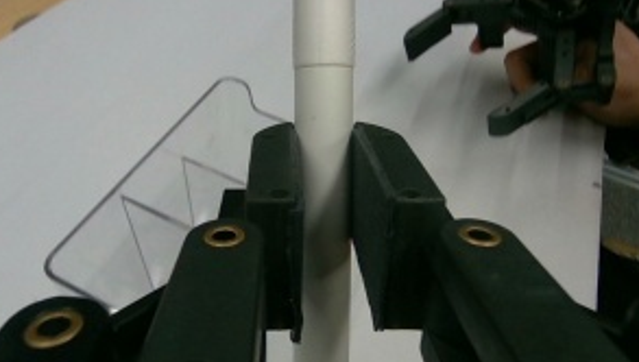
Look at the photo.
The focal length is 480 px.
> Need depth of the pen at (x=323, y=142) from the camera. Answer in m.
0.10 meters
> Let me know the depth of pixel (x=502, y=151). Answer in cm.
38 centimeters
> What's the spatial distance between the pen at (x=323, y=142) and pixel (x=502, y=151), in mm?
310 millimeters
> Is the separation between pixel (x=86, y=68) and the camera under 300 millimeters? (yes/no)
no
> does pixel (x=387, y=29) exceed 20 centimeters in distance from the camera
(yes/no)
yes
